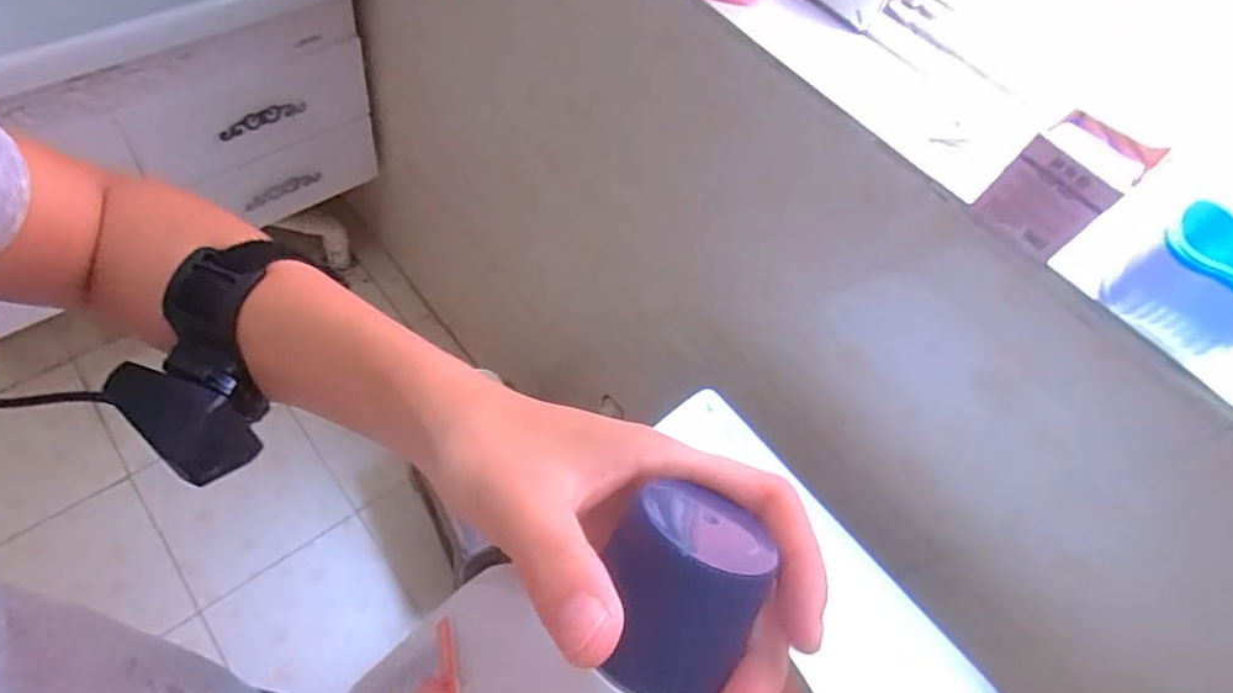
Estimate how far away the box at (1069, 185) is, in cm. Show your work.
Edges: (971, 206), (1167, 148)
Real size: about 13.2 cm
Size in pixels = sqrt((1167 - 971)^2 + (206 - 148)^2) = 204 px
Focal length: about 690 px
Depth = focal length * real size / size in pixels = 690 * 13.2 / 204 = 44.6 cm
